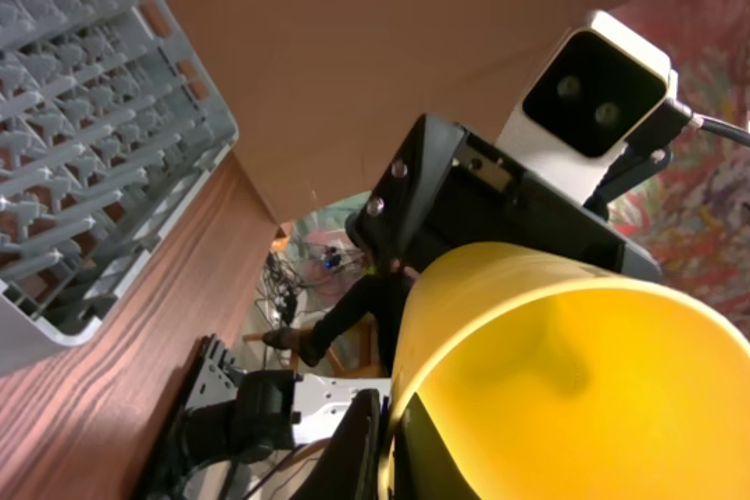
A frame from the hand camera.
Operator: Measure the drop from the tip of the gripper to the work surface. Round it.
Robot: The tips are 38 centimeters up.
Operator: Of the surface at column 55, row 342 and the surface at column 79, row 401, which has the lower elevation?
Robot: It's the surface at column 79, row 401.
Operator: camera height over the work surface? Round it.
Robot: It's 41 centimeters up.
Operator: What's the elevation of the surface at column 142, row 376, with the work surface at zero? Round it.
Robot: It's 0 centimeters up.
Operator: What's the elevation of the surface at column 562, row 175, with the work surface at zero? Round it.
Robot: Its height is 45 centimeters.
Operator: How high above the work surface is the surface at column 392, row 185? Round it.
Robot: Its height is 38 centimeters.
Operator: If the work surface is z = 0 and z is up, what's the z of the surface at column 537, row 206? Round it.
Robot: It's 44 centimeters up.
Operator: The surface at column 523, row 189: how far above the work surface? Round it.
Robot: It's 43 centimeters up.
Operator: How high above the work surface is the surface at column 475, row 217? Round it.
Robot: It's 41 centimeters up.
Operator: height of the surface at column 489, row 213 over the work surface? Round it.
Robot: It's 42 centimeters up.
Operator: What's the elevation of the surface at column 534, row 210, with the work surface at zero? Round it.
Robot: It's 43 centimeters up.
